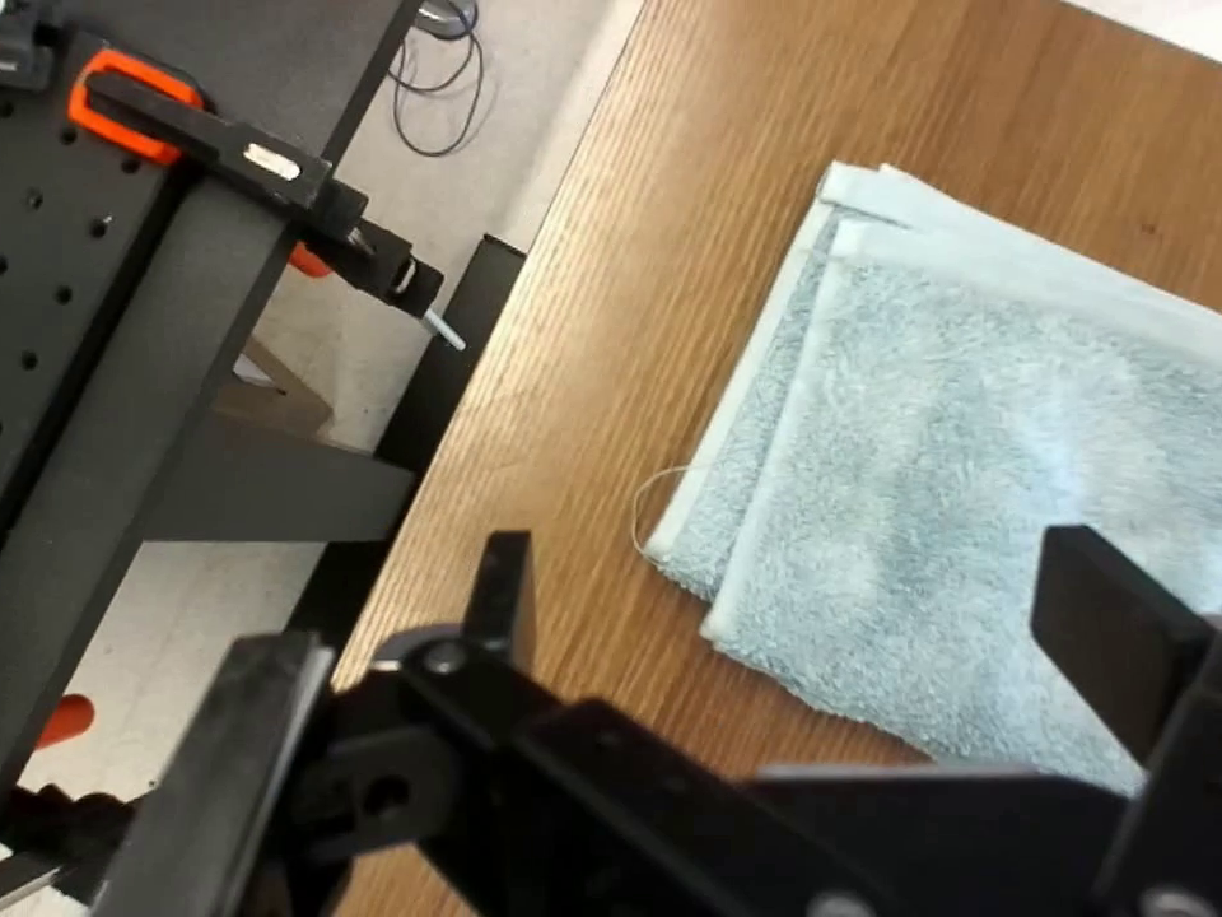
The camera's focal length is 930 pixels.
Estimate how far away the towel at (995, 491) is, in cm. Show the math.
True size ≈ 17.7 cm
Edges: (892, 731), (1093, 264)
Size in pixels = sqrt((1093 - 892)^2 + (731 - 264)^2) = 508 px
Distance from the camera = focal length * true size / size in pixels = 930 * 17.7 / 508 = 32.4 cm
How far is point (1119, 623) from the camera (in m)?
0.133
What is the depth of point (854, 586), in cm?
32.1
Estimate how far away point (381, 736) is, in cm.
10.2
